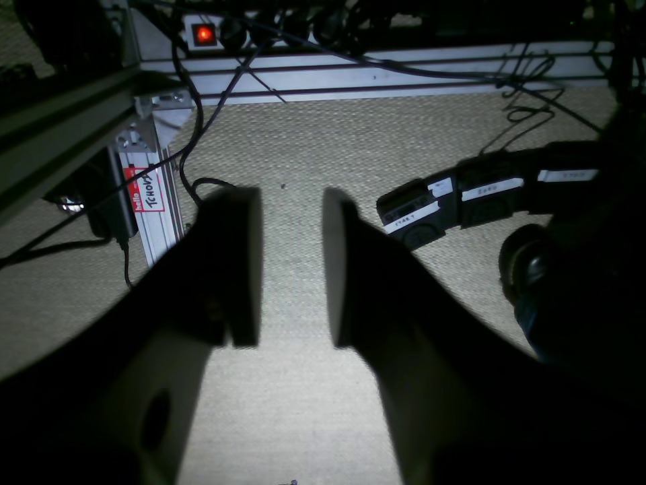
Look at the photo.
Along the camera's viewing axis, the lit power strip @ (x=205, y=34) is 42 cm out.
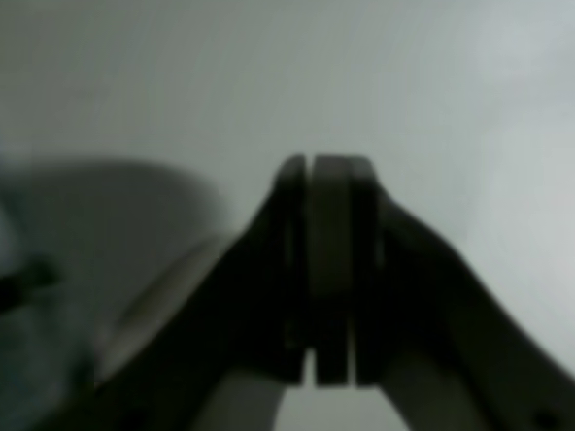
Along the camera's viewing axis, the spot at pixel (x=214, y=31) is 12 cm out.
